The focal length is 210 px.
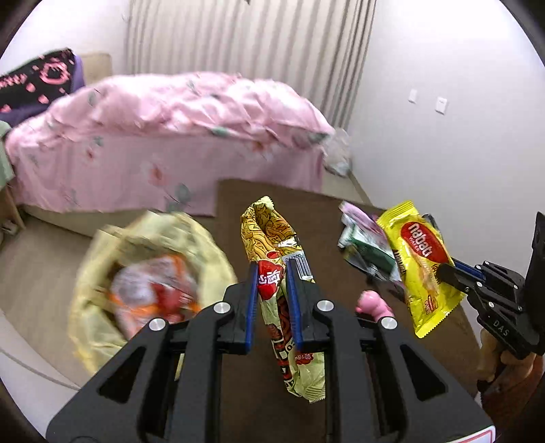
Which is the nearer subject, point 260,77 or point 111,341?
point 111,341

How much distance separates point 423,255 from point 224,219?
0.30 m

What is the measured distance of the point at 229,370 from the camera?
0.17 metres

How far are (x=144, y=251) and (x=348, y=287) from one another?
33.1 cm

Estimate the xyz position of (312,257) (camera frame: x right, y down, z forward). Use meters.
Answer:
(0.071, 0.065, 0.337)

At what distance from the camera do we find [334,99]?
195.6 cm

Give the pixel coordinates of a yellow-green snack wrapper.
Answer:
[269, 232]

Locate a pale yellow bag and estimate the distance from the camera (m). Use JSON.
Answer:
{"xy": [191, 235], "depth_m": 0.313}

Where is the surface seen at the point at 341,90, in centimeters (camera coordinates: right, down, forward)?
(78.0, -139.0, 188.3)

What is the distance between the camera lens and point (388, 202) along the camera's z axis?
130.4 centimetres

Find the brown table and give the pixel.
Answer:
[245, 201]

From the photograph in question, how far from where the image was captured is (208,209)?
2.082 ft

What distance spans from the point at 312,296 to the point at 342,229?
36.4 centimetres

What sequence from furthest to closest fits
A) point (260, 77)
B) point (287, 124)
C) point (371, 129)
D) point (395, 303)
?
point (260, 77)
point (371, 129)
point (287, 124)
point (395, 303)

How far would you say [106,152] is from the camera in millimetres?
508

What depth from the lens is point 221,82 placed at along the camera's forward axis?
3.008 feet

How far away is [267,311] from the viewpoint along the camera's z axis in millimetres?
106

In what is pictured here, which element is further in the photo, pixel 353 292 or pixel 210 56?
pixel 210 56

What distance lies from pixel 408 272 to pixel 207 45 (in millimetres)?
2494

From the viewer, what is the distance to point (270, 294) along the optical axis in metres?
0.11
